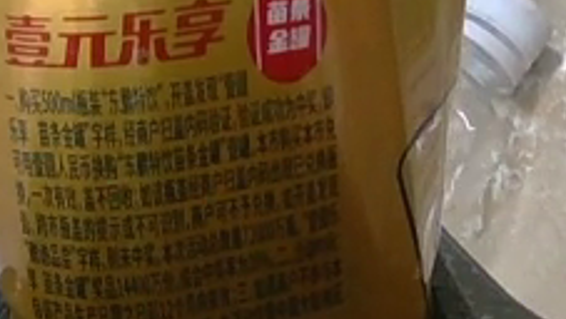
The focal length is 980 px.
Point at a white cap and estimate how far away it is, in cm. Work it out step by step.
Position in the image: (504, 23)
Edges: (480, 49), (533, 0)
Size in the image = sqrt((533 - 480)^2 + (49 - 0)^2) = 72 px
Real size: about 2.3 cm
Distance = focal length * real size / size in the image = 980 * 2.3 / 72 = 31.3 cm
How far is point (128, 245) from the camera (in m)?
0.081
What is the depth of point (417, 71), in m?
0.090
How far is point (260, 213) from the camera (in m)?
0.083
